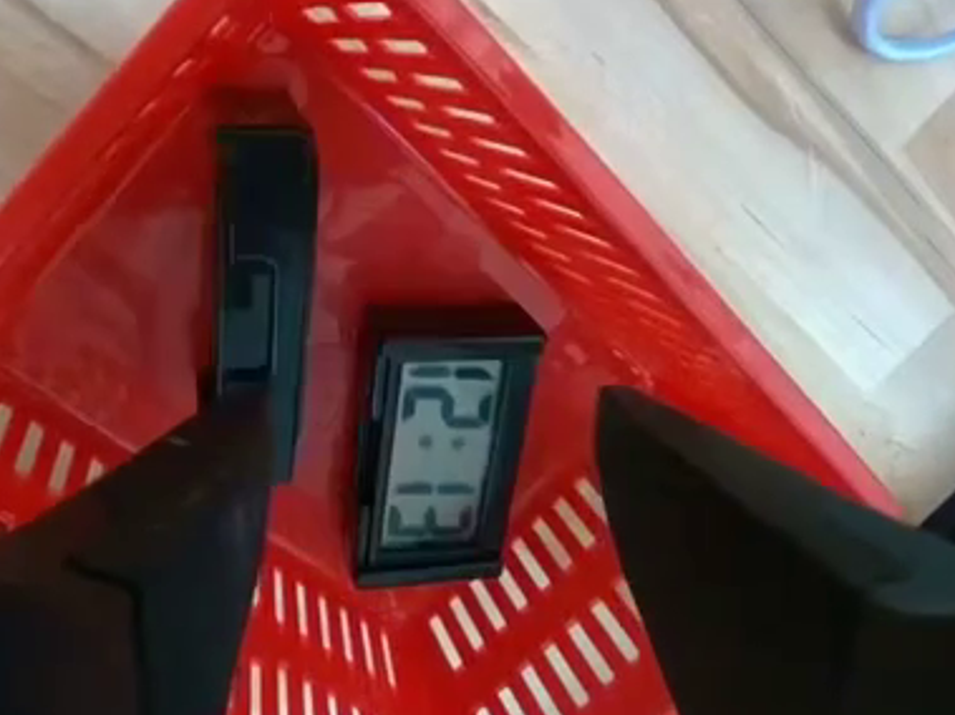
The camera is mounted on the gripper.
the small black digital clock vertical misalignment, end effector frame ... Down by 38 mm
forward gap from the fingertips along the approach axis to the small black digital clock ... 52 mm
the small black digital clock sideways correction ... Right by 6 mm
